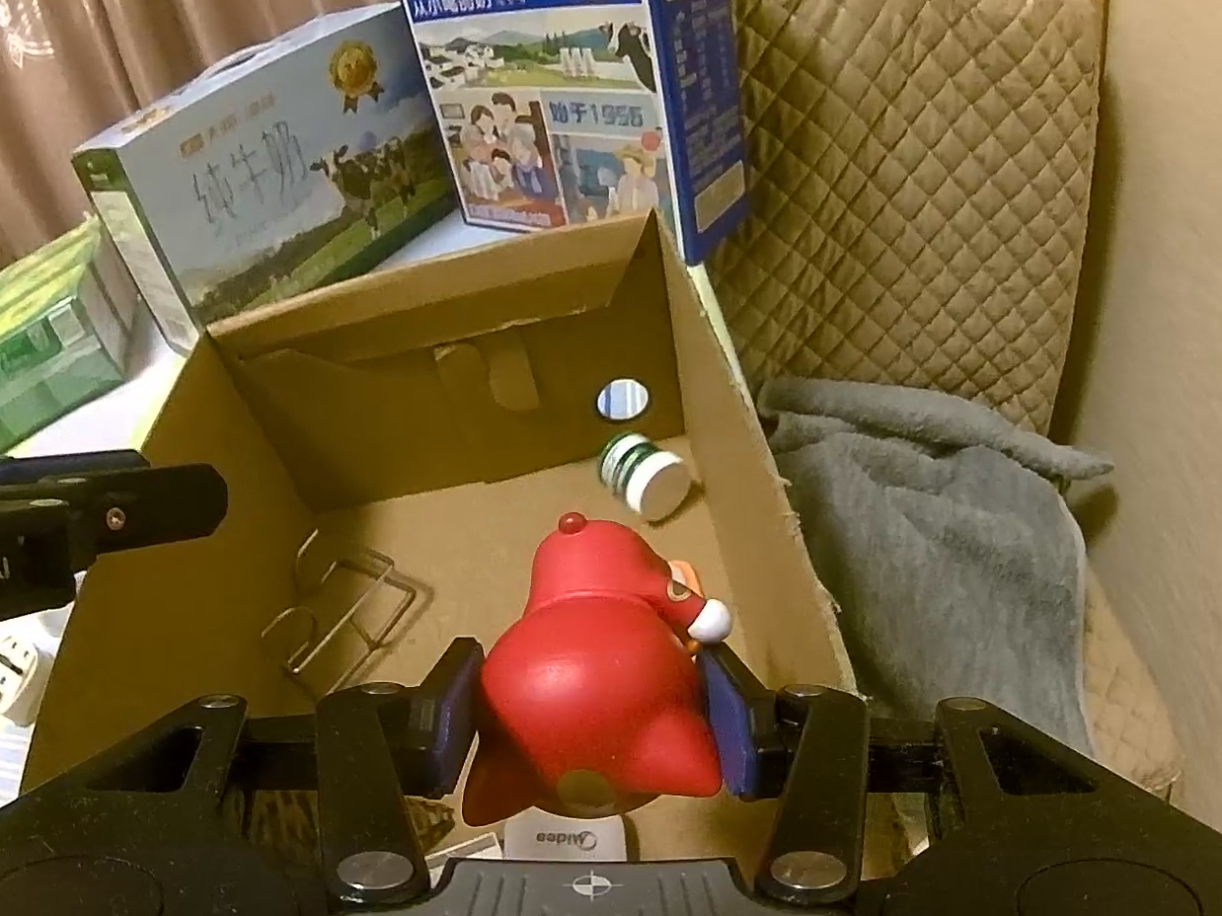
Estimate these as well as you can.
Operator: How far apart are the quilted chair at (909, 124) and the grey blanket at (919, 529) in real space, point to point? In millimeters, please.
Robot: 343
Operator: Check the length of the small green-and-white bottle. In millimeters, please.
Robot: 45
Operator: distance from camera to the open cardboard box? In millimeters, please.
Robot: 215
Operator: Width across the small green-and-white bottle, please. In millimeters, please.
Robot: 31
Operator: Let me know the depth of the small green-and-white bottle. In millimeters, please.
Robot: 337
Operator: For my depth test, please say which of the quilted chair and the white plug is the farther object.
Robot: quilted chair
